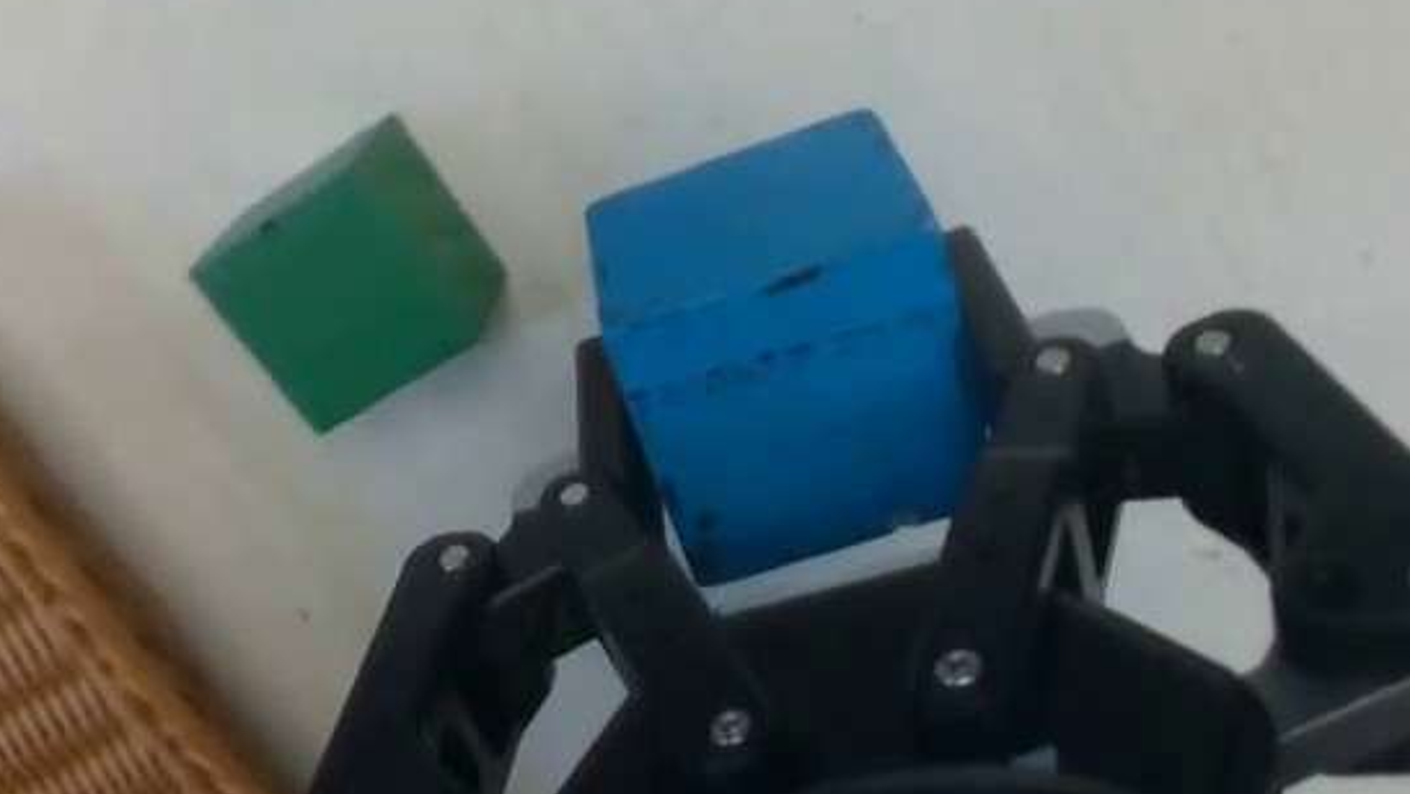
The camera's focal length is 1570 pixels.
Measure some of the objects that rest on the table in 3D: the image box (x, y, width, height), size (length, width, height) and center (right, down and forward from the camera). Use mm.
1. green cube: [191, 116, 313, 316]; [52, 51, 49]; [-84, -33, 387] mm

